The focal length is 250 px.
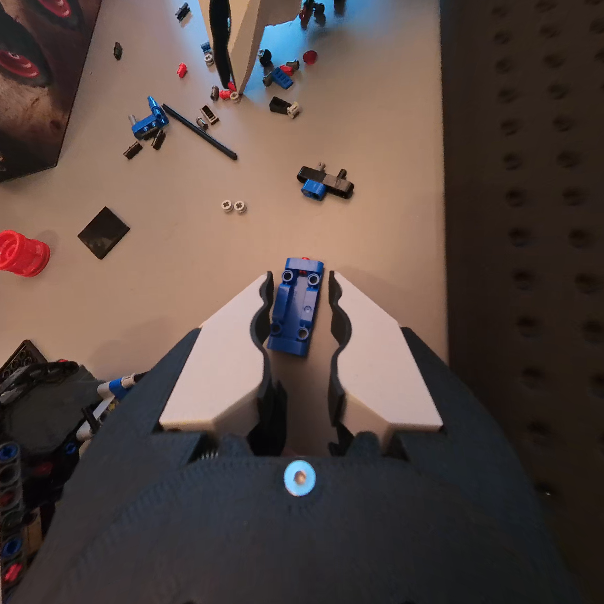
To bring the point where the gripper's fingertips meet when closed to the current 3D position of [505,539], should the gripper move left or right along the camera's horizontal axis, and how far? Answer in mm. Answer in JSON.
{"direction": "right", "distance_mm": 33}

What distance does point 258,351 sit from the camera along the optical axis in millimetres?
83

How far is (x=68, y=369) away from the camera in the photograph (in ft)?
0.44

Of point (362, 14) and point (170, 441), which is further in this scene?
point (362, 14)

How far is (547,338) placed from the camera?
10.8 centimetres

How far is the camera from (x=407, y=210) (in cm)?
15.5

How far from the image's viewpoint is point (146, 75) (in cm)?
23.4

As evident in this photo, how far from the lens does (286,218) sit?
6.69 inches

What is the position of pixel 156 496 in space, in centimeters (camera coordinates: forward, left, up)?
(4.7, 2.7, -3.6)

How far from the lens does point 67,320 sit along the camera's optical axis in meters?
0.18

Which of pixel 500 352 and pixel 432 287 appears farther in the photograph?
pixel 432 287

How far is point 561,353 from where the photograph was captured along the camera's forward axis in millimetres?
106

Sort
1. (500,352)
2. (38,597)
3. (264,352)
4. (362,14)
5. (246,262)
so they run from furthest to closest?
1. (362,14)
2. (246,262)
3. (500,352)
4. (264,352)
5. (38,597)

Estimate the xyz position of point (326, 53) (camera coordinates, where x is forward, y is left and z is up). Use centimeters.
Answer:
(19.9, -1.9, 19.5)

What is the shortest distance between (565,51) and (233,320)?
8.93 inches

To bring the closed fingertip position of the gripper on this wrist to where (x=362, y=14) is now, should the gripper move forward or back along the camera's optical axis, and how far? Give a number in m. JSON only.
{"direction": "forward", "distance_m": 0.050}

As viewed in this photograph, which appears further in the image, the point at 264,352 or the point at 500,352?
the point at 500,352

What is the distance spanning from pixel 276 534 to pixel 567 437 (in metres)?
0.12

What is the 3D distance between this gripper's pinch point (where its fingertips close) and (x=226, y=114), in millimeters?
156

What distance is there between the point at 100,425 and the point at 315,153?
208 millimetres

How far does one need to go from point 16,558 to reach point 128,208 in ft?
0.66

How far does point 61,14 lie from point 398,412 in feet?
1.38

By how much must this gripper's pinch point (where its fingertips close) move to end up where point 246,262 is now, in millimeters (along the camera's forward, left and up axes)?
(16, 37, 10)

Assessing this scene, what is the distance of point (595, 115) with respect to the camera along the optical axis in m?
0.13

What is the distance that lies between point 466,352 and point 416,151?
128mm

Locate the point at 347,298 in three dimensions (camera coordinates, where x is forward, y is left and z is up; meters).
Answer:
(0.110, -0.020, 0.001)

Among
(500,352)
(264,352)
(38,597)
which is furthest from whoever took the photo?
(500,352)
